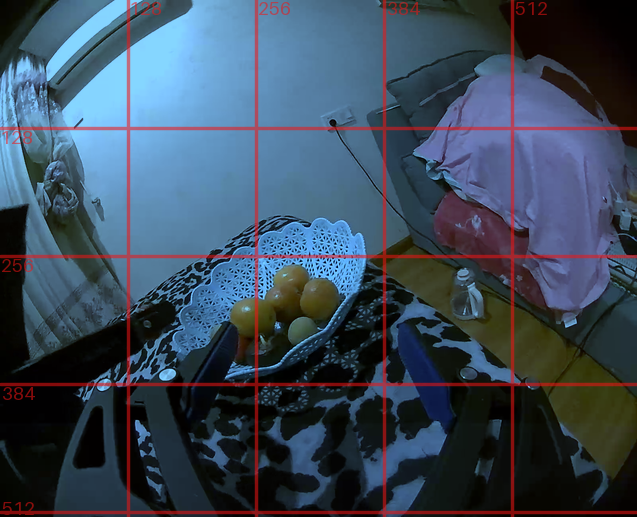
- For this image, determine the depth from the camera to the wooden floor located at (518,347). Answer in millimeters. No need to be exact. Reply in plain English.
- The depth is 654 millimeters.
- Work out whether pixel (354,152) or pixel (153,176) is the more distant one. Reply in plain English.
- That would be pixel (354,152).
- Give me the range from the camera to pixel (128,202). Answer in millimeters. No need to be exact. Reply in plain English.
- The depth is 1005 millimeters.
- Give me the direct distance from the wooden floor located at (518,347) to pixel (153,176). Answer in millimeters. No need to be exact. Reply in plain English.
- Best guess: 1819 millimeters.
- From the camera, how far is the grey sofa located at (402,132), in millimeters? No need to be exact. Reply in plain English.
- Looks like 1140 millimeters.
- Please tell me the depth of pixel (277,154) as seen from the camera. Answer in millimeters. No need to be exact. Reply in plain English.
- Close to 1149 millimeters.
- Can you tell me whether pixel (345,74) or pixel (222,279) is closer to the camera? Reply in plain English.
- That's pixel (222,279).
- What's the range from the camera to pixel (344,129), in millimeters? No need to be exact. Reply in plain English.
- 1184 millimeters from the camera.
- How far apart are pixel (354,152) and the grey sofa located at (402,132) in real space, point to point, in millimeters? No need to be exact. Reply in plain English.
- approx 303 millimeters
